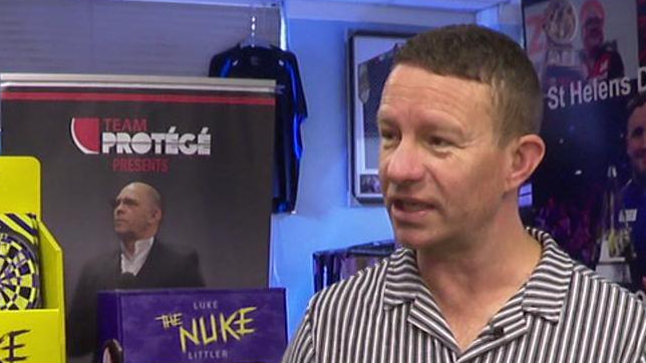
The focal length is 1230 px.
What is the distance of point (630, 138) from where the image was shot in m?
2.79

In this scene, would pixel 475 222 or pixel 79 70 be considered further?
pixel 79 70

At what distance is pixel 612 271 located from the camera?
2864mm

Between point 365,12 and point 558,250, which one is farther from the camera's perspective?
point 365,12

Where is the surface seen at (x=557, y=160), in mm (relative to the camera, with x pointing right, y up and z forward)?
(575, 50, 3006)

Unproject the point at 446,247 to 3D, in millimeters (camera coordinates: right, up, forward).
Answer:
(161, -85, 1589)

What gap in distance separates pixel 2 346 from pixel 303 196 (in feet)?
20.8

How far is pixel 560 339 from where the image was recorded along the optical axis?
1.59m

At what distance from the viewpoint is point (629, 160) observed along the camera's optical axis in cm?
279

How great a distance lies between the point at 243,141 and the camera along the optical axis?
339 centimetres

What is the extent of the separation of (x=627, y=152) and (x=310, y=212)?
252 inches

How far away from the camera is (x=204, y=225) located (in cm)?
333

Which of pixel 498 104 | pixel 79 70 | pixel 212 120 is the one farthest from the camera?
pixel 79 70

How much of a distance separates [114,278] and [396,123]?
72.5 inches

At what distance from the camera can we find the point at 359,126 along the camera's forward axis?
9.21 m

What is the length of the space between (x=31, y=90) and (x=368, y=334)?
1793mm

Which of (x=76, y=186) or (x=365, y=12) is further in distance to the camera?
(x=365, y=12)

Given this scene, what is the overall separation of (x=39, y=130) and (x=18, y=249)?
395 millimetres

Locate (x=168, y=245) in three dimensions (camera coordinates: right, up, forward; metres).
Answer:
(-0.42, -0.17, 3.29)

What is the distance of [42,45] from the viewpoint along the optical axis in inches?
331

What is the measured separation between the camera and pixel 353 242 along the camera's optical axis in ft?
30.6

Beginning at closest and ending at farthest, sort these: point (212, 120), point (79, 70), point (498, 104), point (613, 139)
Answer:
point (498, 104) < point (613, 139) < point (212, 120) < point (79, 70)

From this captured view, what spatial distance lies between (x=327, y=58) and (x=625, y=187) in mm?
6511
